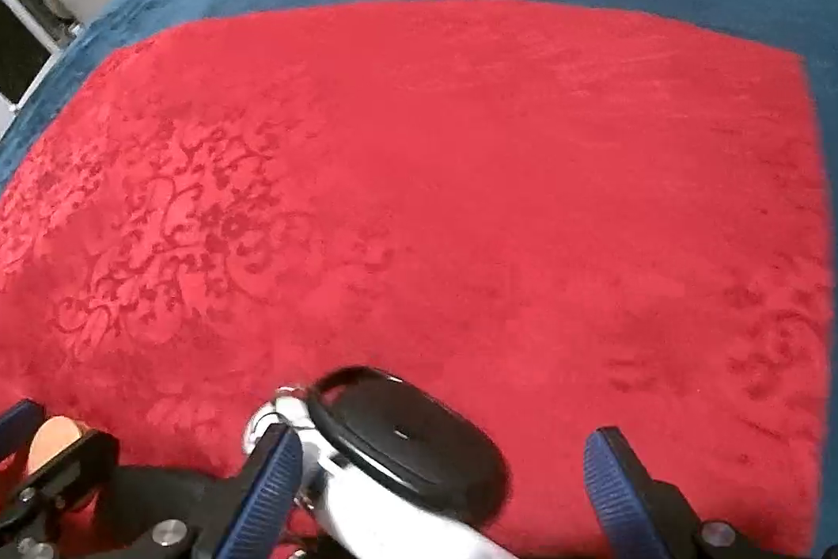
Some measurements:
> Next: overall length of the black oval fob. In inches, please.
2.4 in
